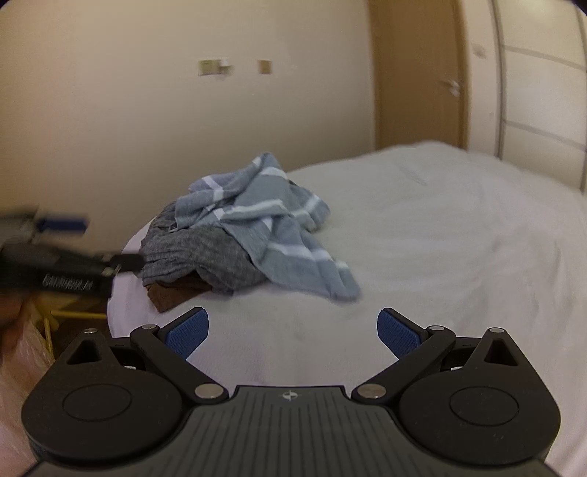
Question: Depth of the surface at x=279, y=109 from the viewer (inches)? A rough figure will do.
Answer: 55 in.

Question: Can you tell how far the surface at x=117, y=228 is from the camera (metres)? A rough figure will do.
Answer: 1.17 m.

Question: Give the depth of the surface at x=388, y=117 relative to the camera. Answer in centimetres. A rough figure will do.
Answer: 179 cm.

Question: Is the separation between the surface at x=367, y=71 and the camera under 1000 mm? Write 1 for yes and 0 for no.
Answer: 0

